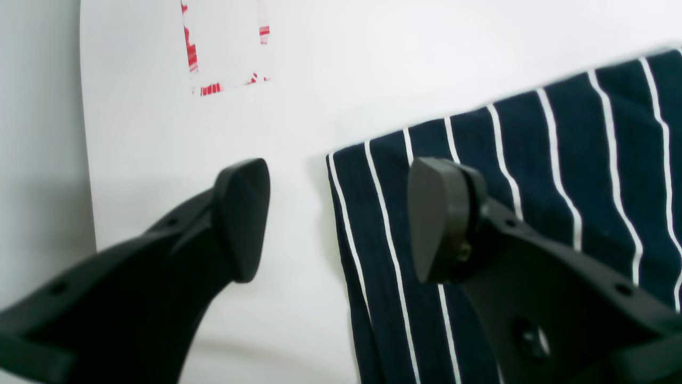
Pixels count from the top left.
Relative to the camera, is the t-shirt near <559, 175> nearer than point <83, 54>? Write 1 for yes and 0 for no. 1
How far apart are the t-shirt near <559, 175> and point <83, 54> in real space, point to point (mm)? 456 millimetres
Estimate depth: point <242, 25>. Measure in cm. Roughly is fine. 24 centimetres
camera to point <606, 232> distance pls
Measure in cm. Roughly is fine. 16 centimetres
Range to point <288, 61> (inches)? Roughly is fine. 9 inches
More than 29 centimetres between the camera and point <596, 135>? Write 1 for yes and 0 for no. 0
